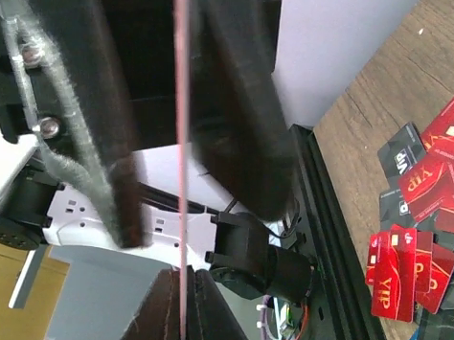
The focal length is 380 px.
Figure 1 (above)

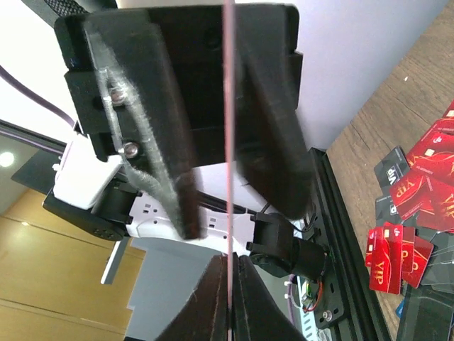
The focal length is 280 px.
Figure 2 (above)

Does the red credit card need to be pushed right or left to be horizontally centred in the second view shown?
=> Left
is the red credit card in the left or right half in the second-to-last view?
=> Right
